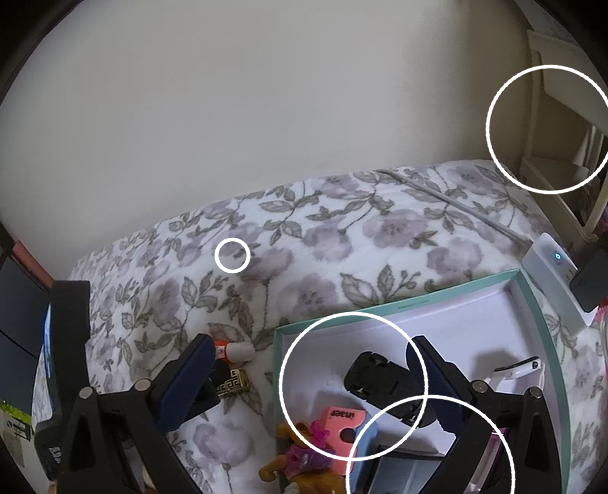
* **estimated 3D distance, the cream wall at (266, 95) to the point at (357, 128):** 14 cm
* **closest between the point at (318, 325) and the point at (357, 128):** the point at (318, 325)
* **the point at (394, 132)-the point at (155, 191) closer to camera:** the point at (394, 132)
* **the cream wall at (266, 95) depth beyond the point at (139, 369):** 4 cm
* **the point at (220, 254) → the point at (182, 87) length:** 28 cm
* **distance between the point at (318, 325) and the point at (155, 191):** 43 cm
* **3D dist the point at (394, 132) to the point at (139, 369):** 49 cm
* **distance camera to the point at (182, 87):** 24 cm
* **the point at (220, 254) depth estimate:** 30 cm
